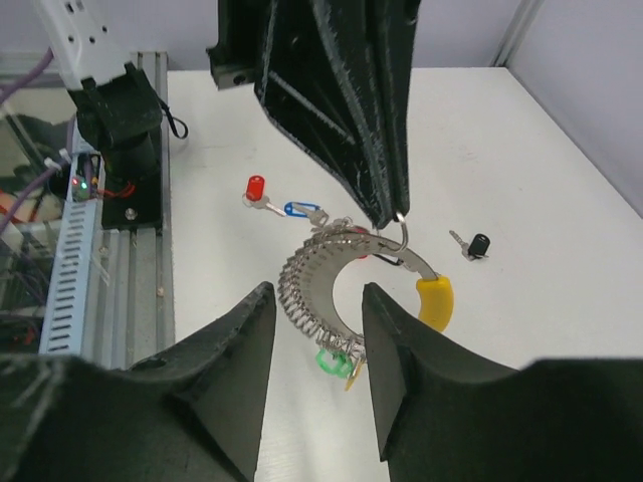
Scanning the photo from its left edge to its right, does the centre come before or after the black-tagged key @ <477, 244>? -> Before
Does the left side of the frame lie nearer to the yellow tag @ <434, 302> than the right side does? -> No
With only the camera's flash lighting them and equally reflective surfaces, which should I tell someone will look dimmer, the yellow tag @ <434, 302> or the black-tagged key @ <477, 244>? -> The black-tagged key
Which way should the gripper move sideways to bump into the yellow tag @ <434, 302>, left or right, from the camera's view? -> Right
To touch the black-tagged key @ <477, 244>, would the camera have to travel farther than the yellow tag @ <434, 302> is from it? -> Yes
